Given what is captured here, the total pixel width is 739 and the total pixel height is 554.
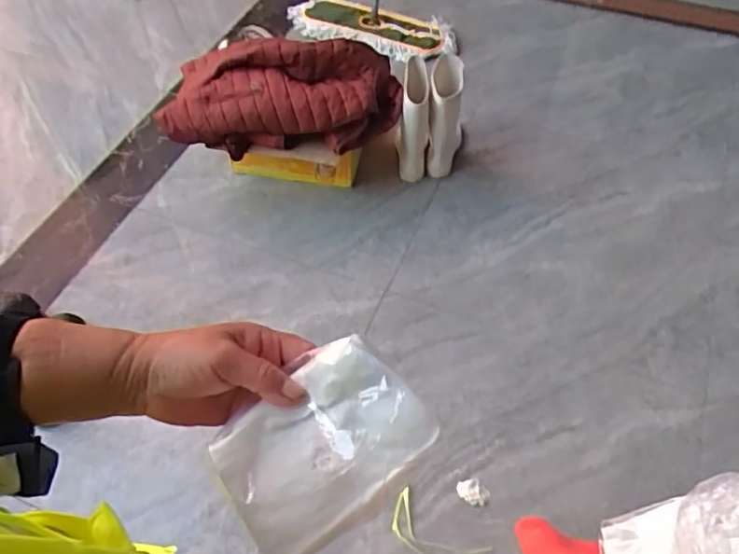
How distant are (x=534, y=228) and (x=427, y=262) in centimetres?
35.1

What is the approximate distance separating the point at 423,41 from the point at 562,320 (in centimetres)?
128.8

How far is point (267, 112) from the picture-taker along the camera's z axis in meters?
1.52

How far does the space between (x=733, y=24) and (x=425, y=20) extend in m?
1.15

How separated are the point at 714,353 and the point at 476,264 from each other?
61.9 cm

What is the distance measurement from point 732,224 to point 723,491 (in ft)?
5.49

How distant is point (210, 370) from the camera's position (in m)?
0.38

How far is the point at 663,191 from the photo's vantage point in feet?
6.14

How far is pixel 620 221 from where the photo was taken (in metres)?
1.74

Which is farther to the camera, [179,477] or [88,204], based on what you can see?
[88,204]

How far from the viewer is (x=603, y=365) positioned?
59.29 inches

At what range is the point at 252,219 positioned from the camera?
5.827ft

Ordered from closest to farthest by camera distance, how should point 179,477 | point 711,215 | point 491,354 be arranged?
point 179,477 < point 491,354 < point 711,215

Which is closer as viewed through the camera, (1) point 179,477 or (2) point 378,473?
(2) point 378,473

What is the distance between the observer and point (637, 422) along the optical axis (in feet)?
4.63

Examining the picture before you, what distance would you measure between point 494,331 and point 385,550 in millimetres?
601

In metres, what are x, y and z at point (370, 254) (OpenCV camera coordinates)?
(0.004, -0.064, 1.703)

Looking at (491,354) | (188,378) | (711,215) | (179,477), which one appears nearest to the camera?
(188,378)

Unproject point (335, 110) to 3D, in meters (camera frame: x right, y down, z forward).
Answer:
(-0.089, -0.435, 1.592)

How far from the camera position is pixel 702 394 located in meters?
1.43

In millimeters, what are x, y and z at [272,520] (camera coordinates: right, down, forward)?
(-58, 145, 363)

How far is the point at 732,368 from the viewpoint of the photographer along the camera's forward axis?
1459mm

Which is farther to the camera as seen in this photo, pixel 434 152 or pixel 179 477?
pixel 434 152
